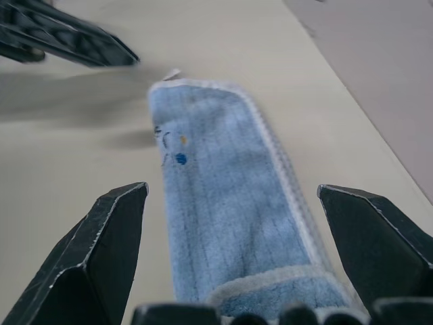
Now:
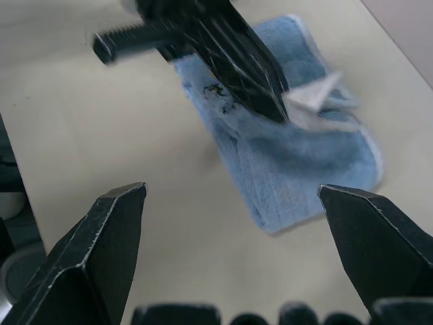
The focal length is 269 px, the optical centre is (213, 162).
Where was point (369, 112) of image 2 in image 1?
out of view
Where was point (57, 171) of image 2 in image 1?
out of view
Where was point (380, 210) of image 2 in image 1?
on the gripper
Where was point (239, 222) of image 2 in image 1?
out of view
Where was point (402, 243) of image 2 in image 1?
on the gripper
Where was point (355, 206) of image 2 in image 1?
on the gripper
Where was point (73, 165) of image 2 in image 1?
out of view
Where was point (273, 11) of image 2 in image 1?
[313, 194]
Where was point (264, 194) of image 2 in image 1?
out of view
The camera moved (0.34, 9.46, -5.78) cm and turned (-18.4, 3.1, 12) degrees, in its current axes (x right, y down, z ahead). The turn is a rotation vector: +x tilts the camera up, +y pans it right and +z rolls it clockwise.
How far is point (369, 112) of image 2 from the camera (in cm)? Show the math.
In image 1: out of view, so can't triangulate
Estimated depth ≈ 25.1 cm
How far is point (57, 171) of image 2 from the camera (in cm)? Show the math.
In image 1: out of view, so can't triangulate
Estimated depth ≈ 21.9 cm
